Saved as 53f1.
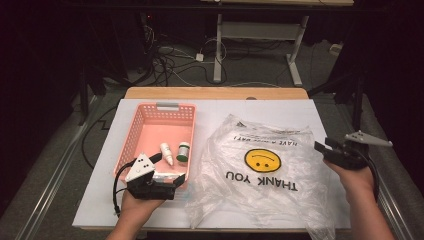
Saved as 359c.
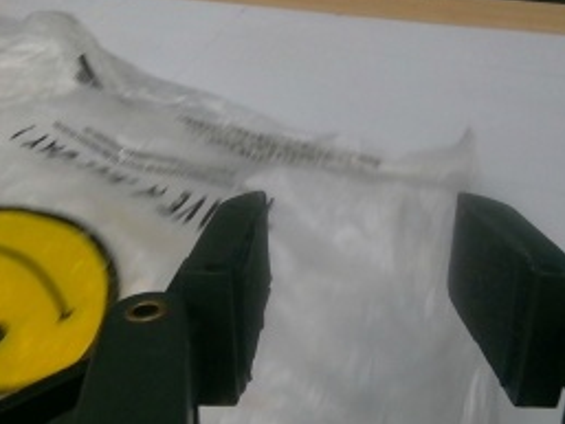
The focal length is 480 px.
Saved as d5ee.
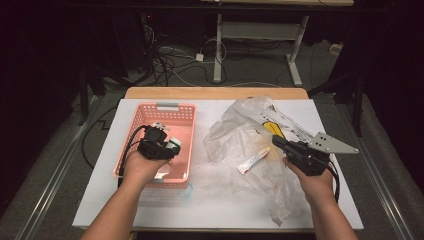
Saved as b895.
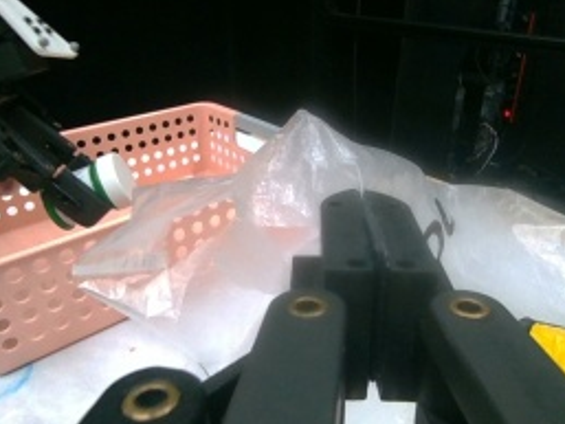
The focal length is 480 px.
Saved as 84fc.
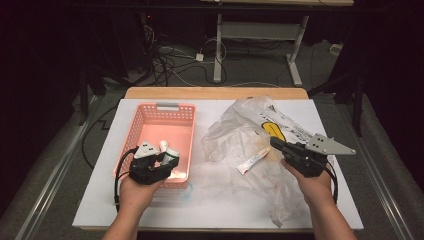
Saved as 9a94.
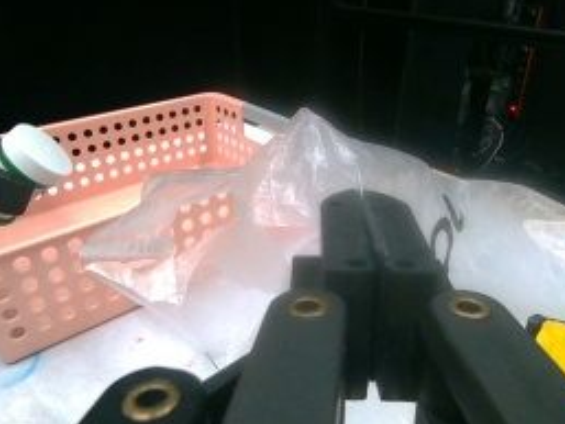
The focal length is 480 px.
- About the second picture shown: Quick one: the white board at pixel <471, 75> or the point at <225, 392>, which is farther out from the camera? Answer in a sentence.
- The white board at pixel <471, 75> is more distant.
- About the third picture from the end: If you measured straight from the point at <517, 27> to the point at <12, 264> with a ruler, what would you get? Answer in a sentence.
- It comes to 2.049 metres.
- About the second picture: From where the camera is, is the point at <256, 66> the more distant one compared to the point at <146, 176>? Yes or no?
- Yes.
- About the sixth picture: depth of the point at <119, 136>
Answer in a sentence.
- That's 0.500 metres.
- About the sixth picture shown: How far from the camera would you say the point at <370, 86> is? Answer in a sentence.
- The depth is 1.567 metres.
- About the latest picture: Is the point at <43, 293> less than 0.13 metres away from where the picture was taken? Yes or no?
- No.
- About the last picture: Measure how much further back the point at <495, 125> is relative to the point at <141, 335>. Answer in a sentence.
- That's about 1.507 metres.
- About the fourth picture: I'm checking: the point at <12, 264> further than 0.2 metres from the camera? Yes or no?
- Yes.
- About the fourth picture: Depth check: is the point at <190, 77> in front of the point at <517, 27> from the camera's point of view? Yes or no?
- Yes.
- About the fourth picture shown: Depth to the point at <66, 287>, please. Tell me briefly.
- Roughly 0.310 metres from the viewpoint.
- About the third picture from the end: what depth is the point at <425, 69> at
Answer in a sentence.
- I'd say 1.600 metres.
